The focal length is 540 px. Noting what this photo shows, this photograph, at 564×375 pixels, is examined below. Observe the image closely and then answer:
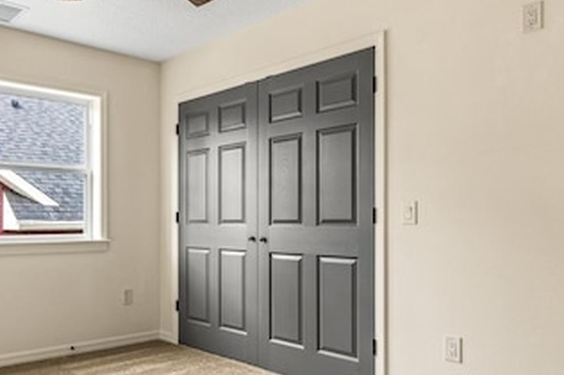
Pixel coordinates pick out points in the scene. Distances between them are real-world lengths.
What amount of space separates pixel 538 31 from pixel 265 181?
1.73 metres

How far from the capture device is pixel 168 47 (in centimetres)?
426

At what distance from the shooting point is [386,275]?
3.11 meters

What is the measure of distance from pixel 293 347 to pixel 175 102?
222cm

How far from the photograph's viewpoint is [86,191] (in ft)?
13.8

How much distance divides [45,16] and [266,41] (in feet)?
4.96

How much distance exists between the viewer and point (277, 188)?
365cm

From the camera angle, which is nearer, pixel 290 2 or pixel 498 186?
pixel 498 186

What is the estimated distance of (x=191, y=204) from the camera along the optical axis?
426 cm

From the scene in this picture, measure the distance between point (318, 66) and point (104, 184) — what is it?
193cm

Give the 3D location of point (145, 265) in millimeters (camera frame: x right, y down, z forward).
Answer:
(-1172, 663, 4427)

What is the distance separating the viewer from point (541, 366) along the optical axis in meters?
2.60

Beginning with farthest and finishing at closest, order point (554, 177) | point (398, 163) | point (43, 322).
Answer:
point (43, 322) → point (398, 163) → point (554, 177)

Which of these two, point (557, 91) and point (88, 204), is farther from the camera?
point (88, 204)

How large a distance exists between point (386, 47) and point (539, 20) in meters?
0.76

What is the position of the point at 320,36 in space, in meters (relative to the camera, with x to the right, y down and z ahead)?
(0.21, -0.93, 3.51)

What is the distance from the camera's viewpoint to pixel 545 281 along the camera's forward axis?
2614 millimetres

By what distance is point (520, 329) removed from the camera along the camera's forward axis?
2.66 meters

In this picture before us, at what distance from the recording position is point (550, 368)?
8.44 feet

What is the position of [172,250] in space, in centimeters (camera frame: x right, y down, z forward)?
(-94, 54, 443)

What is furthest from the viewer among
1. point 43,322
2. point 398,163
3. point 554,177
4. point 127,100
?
point 127,100

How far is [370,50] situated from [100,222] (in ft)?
7.83

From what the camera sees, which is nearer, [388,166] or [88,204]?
[388,166]
